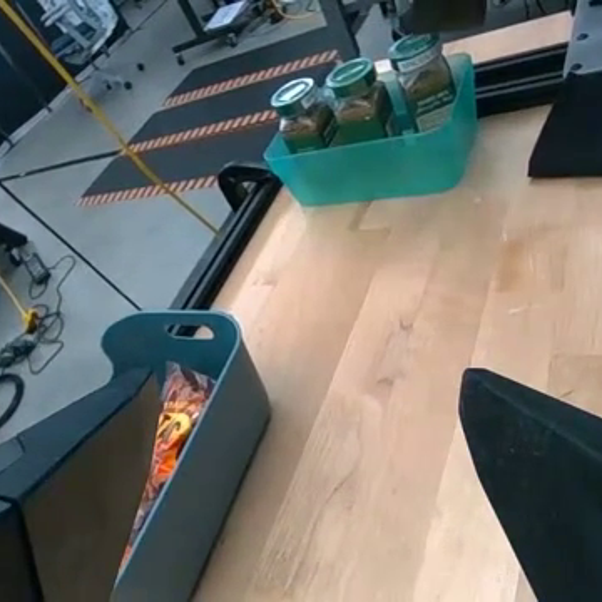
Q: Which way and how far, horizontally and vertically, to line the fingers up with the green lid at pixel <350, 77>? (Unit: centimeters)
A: 7.0 cm to the right / 8.2 cm up
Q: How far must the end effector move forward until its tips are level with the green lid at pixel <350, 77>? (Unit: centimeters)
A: 41.7 cm
